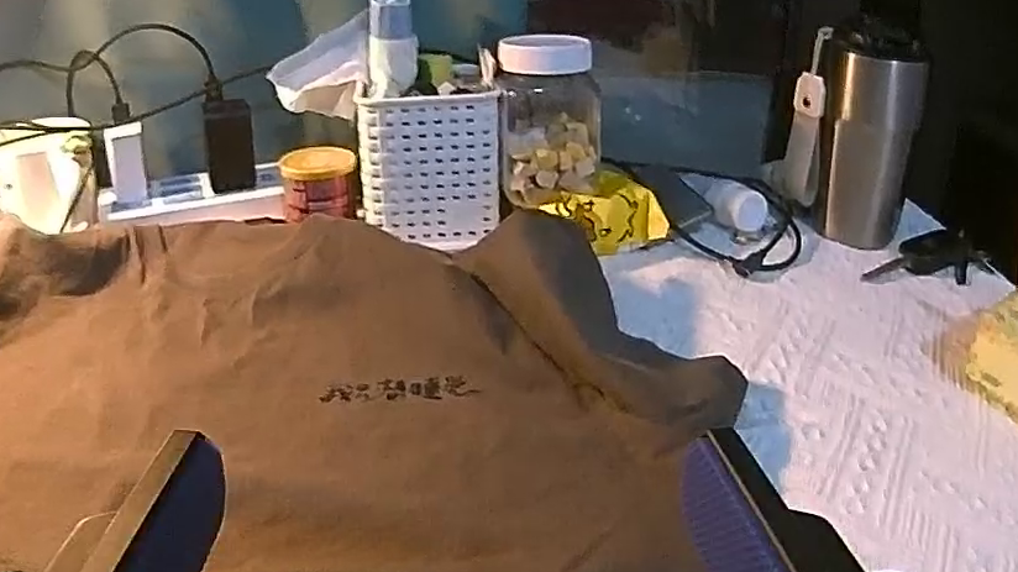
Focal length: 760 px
- Setting something down next to the steel tumbler but not between the steel tumbler and the jar, which side of the steel tumbler should it go, left or right?
- right
- Which side, left or right, should the arm veer to avoid clipping the steel tumbler?
- left
